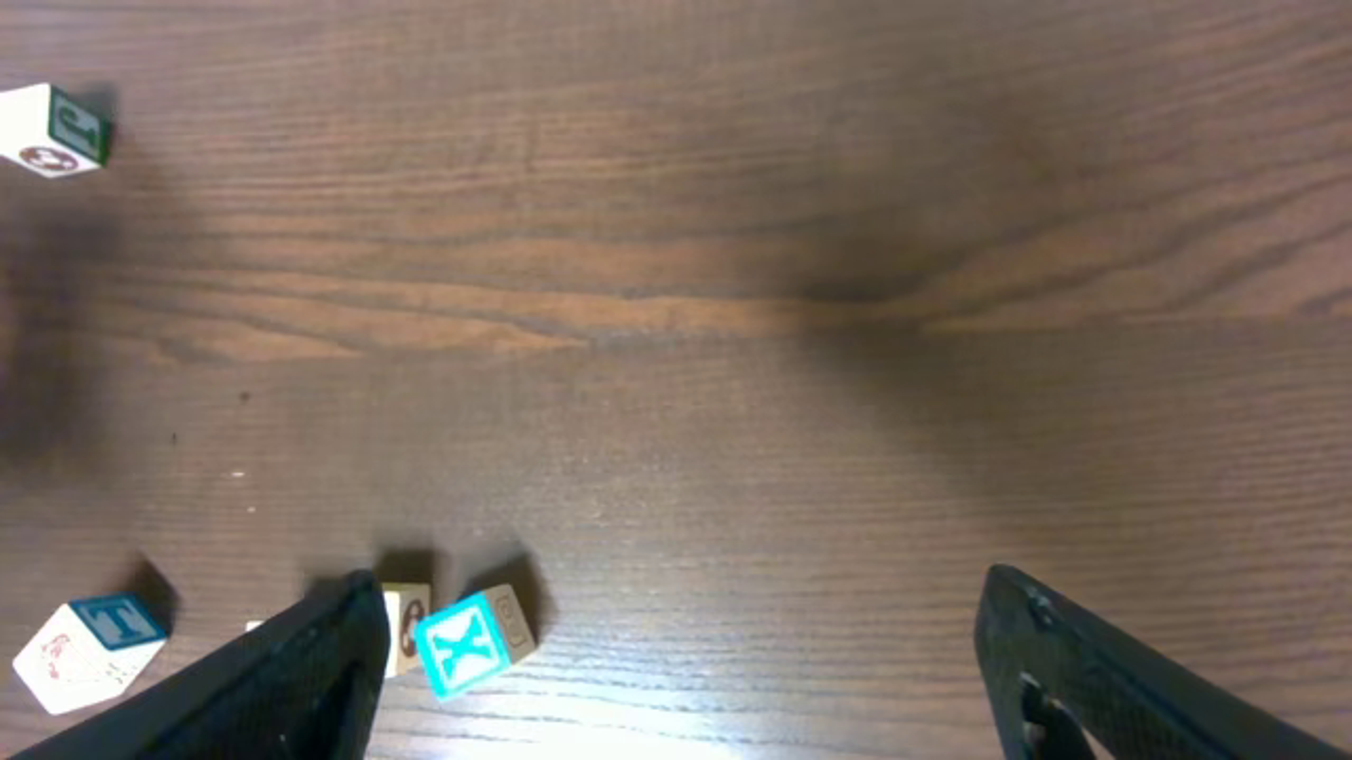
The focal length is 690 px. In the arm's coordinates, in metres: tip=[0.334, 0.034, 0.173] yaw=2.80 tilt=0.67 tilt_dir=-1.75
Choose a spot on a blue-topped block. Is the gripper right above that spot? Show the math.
Blue-topped block: pixel (115, 615)
Spot straight below the gripper: (728, 570)
Offset right in the image ≈ -0.253 m
Offset up in the image ≈ -0.022 m
Image right, in the arm's axes = (cos(yaw), sin(yaw)) = (cos(2.80), sin(2.80)) = (-0.942, 0.335)
Image up, in the arm's axes = (-sin(yaw), cos(yaw)) = (-0.335, -0.942)
Move = offset right × image right + offset up × image up = -0.253 × (-0.942, 0.335) + (-0.022) × (-0.335, -0.942) = (0.246, -0.064) m
Goal = tip + move = (0.334, 0.034) + (0.246, -0.064) = (0.580, -0.030) m
Length of the move = √(0.246² + (-0.064)²) = 0.254 m
Lined up (within 0.02 m)? 0.254 ≥ 0.02, so no
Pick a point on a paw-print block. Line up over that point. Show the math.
Paw-print block: pixel (476, 640)
Spot straight below the gripper: (728, 570)
Offset right in the image ≈ -0.089 m
Offset up in the image ≈ -0.025 m
Image right, in the arm's axes = (cos(yaw), sin(yaw)) = (cos(2.80), sin(2.80)) = (-0.942, 0.335)
Image up, in the arm's axes = (-sin(yaw), cos(yaw)) = (-0.335, -0.942)
Move = offset right × image right + offset up × image up = -0.089 × (-0.942, 0.335) + (-0.025) × (-0.335, -0.942) = (0.092, -0.006) m
Goal = tip + move = (0.334, 0.034) + (0.092, -0.006) = (0.426, 0.028) m
Length of the move = √(0.092² + (-0.006)²) = 0.092 m
Lined up before the move (within 0.02 m)? 0.092 ≥ 0.02, so no
